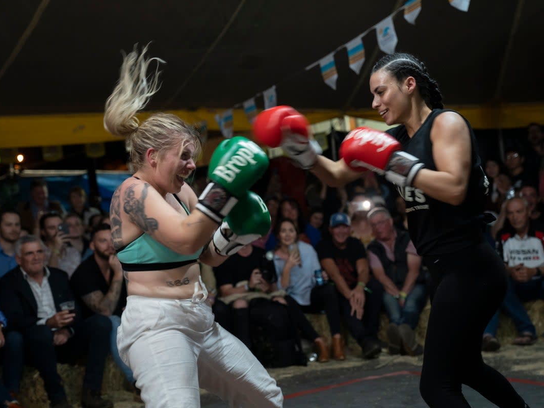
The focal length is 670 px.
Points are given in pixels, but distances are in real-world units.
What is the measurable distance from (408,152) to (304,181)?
5.51 m

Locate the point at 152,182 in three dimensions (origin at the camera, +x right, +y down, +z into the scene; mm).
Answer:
(-464, -84, 2601)

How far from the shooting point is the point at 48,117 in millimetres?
6954

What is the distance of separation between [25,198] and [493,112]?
5.96 metres

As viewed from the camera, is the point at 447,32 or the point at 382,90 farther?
the point at 447,32

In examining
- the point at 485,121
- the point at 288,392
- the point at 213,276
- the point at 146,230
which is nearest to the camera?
the point at 146,230

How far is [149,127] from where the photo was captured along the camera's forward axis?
8.48ft

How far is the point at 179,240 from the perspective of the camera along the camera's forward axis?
7.56 feet

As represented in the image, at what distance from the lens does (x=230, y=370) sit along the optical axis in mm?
2578

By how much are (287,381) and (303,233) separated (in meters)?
2.12

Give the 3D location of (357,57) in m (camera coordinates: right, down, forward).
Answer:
(0.76, -1.30, 5.93)

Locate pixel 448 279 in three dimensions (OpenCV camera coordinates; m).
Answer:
(0.68, 0.29, 2.55)

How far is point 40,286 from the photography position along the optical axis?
5163 millimetres

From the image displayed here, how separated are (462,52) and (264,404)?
617 centimetres

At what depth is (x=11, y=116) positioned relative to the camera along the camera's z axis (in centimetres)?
683

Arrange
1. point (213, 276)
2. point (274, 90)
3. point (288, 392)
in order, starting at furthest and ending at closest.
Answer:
point (274, 90), point (213, 276), point (288, 392)

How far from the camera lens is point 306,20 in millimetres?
6864

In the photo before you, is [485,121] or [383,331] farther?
[485,121]

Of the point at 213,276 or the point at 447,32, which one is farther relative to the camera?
the point at 447,32

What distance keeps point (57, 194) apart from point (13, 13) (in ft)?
9.15

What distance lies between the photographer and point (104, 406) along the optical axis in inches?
192

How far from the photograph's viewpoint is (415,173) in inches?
98.3

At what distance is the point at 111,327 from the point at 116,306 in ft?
0.85
